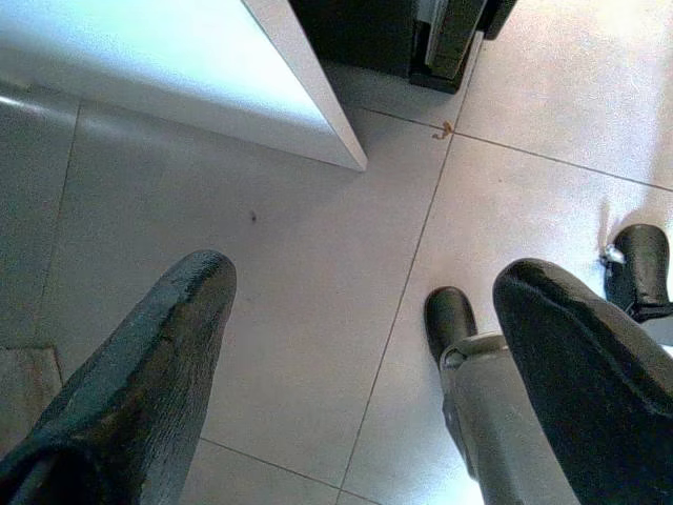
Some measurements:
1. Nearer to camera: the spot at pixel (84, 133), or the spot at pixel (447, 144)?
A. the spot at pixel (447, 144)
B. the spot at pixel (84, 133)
A
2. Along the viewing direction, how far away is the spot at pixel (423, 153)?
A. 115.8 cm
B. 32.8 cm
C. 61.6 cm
C
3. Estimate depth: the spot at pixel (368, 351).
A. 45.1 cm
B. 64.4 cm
B
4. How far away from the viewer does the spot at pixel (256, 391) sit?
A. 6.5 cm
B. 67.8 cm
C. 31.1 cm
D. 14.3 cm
B
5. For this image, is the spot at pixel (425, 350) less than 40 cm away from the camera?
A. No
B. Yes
A
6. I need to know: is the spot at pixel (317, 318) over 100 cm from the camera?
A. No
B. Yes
A
